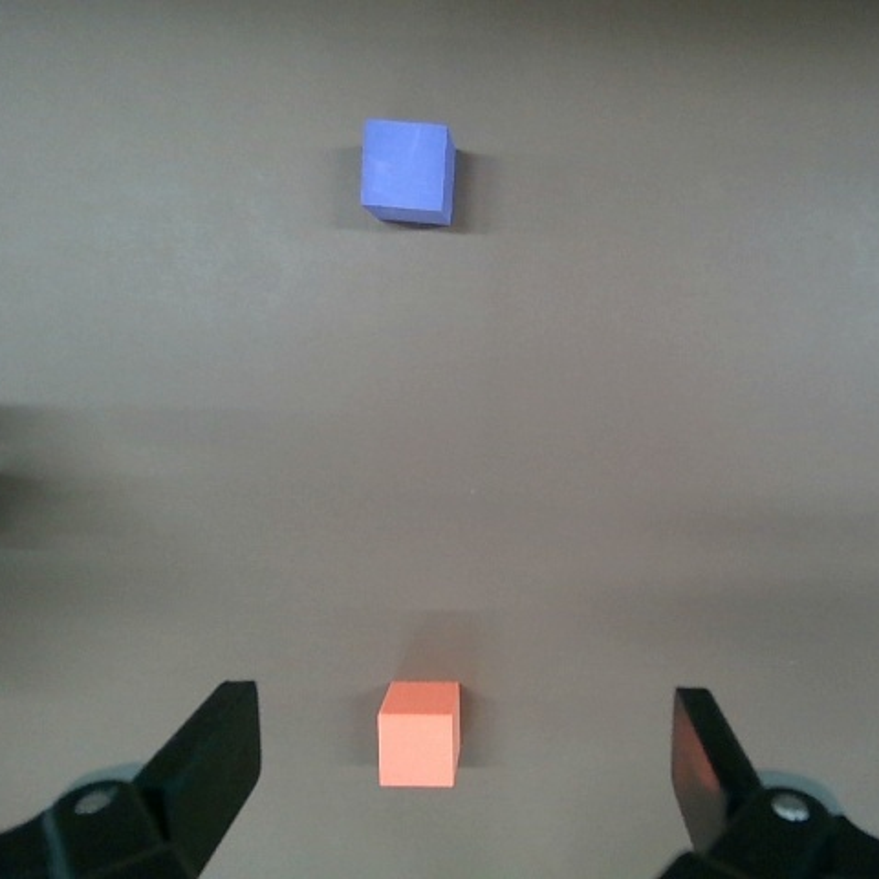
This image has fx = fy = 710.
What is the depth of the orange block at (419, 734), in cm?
56.7
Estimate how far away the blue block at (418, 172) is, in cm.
49.7
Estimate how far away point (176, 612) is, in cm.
61.3
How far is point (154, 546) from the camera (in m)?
0.605
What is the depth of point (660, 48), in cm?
54.7
